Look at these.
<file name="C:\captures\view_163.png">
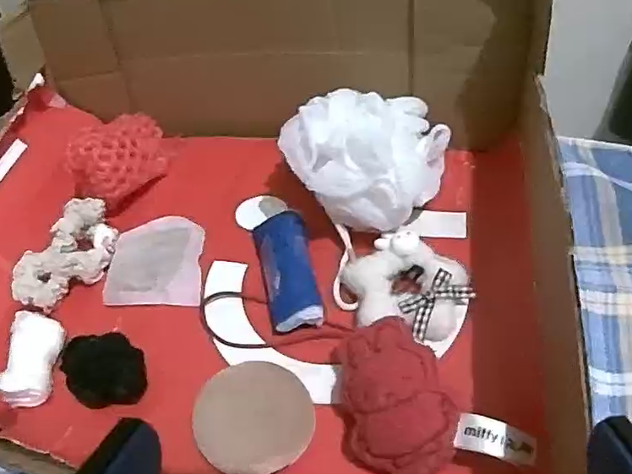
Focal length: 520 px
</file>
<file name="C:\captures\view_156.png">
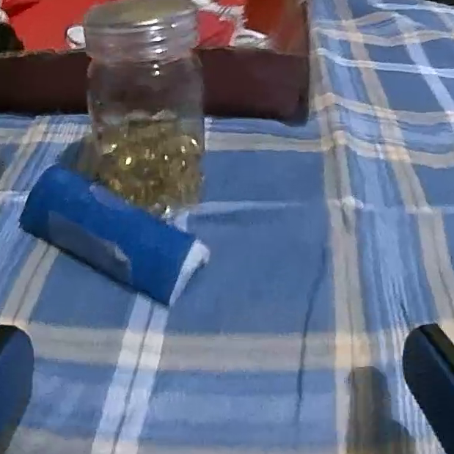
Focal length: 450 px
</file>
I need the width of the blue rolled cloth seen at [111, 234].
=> 0.026 meters
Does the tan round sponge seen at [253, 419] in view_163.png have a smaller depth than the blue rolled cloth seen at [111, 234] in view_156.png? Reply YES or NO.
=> NO
